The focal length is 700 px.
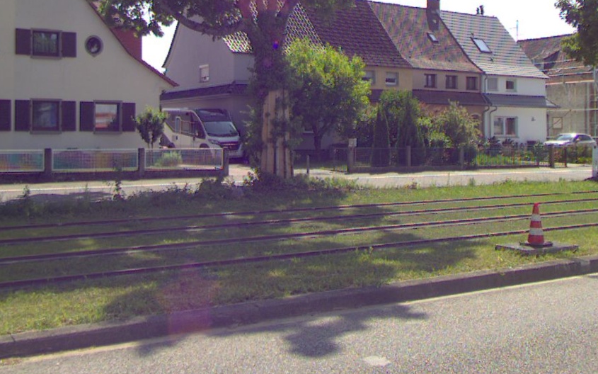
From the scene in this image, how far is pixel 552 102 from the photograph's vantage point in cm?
5690

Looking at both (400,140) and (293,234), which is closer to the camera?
(293,234)

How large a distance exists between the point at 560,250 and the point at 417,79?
37.0 meters

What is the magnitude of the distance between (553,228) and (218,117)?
2655 cm

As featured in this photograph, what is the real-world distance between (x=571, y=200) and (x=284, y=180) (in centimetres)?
654

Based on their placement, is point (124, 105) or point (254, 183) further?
point (124, 105)

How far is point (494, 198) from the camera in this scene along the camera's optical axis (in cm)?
1562

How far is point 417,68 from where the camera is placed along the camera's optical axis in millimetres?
44681

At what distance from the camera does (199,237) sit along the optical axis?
9839 mm

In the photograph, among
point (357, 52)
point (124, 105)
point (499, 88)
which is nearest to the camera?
point (124, 105)

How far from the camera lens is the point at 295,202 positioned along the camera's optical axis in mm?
14497

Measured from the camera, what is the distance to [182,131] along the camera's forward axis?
35771 mm

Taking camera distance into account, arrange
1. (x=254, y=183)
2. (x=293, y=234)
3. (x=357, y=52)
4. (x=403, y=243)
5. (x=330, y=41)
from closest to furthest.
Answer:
1. (x=403, y=243)
2. (x=293, y=234)
3. (x=254, y=183)
4. (x=357, y=52)
5. (x=330, y=41)

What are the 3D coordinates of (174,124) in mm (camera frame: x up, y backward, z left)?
(3183, -36469, 6612)

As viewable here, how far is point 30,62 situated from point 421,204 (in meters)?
19.0

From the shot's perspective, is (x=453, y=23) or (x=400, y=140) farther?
(x=453, y=23)

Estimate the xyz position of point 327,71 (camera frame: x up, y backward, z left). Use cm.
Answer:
(548, -3426, -138)

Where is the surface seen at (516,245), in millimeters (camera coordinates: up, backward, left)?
(-663, -8710, -2609)

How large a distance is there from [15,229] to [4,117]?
59.1 ft

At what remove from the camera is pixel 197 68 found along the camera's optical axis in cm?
4031

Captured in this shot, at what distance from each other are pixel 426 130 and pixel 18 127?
18144 millimetres

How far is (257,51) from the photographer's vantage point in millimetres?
17830

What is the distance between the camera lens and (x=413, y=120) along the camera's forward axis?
31.2 m
